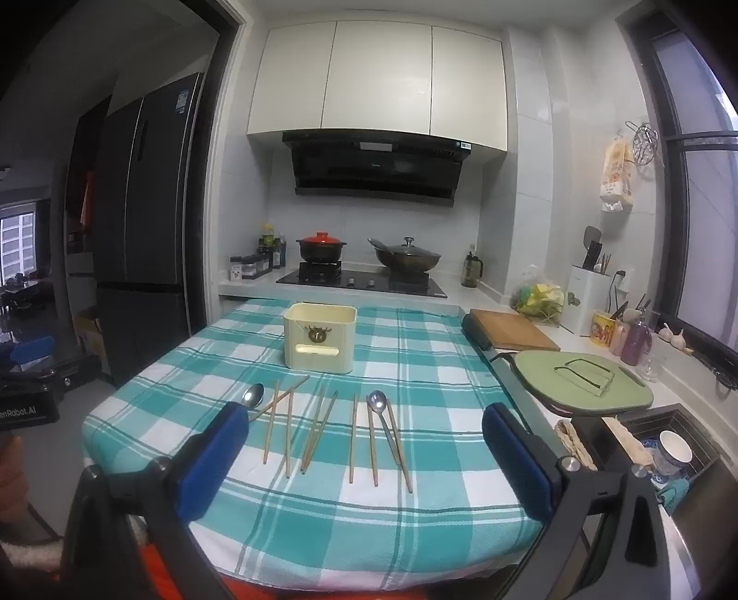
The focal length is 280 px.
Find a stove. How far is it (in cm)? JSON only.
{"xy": [311, 273], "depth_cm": 133.4}
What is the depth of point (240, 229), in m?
1.255
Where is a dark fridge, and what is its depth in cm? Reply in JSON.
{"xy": [139, 240], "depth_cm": 103.8}
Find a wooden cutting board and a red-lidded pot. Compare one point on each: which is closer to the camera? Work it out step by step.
Wooden cutting board: pixel (508, 330), depth ≈ 77.0 cm
Red-lidded pot: pixel (321, 249), depth ≈ 130.1 cm
Depths: 77.0 < 130.1
Closer: wooden cutting board
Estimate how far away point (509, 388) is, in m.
0.565
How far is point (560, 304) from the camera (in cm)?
90.0
